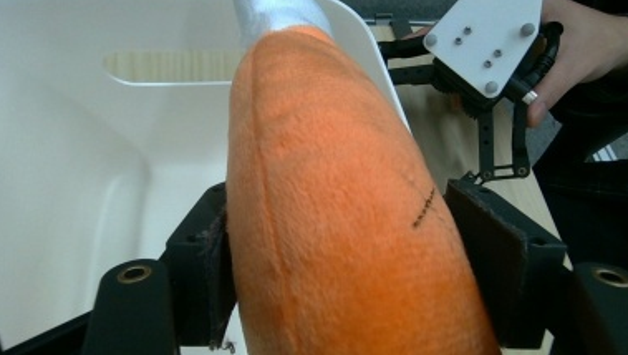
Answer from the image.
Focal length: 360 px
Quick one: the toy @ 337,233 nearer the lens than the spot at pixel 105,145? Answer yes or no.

yes

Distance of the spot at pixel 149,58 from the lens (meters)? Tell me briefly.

0.311 m.

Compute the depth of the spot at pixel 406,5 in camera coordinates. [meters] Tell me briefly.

Close to 1.406 m.

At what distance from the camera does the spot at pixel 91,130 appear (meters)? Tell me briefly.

Depth: 0.224 m.

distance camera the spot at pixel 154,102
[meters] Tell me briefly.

It's roughly 0.220 m from the lens.

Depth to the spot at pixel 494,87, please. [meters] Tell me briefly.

Maybe 0.196 m.

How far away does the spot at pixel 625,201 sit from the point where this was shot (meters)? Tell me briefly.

I'd estimate 0.400 m.

